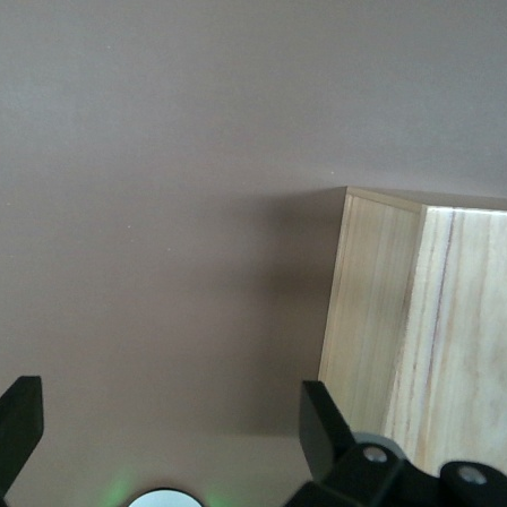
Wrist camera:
Can you confirm the block at pixel (440, 353) lies to the right of the end effector? (Y/N)
Y
Would the gripper still be short of the block at pixel (440, 353) after advancing 10 centimeters in the direction it points? (Y/N)
Y
